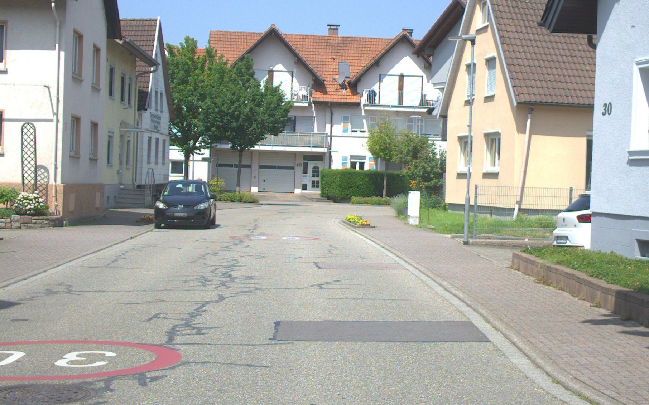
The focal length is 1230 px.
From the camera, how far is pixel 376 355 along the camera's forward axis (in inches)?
425

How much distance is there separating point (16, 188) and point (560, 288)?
65.3 feet

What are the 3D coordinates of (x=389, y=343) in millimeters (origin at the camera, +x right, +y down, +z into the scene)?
(617, 1332, 11644)

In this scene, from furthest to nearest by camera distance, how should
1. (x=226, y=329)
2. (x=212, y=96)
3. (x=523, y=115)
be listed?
(x=212, y=96), (x=523, y=115), (x=226, y=329)

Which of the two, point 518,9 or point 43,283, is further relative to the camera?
point 518,9

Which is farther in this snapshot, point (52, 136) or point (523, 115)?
point (523, 115)

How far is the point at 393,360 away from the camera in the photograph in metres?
10.6

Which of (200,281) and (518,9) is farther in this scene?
(518,9)

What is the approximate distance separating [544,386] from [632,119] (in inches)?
461

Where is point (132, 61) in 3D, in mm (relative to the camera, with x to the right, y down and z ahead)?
(-7909, -5782, 50548)

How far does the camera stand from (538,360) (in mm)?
10482

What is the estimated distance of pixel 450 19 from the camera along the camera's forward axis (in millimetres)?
57383

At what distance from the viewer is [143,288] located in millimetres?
16942

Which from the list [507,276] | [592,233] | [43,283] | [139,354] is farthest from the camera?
[592,233]

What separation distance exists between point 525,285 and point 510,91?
26.4 meters

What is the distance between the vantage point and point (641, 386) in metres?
9.07

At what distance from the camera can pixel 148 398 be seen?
8.66m

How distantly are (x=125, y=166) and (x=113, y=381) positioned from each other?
4070 centimetres

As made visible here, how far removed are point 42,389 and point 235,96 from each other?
55.2 meters

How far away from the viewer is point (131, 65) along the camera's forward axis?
50.3 metres

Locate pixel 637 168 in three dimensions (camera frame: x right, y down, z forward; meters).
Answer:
(5.09, -0.55, 19.95)

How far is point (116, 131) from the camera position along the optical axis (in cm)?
4695

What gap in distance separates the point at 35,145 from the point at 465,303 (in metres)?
21.1
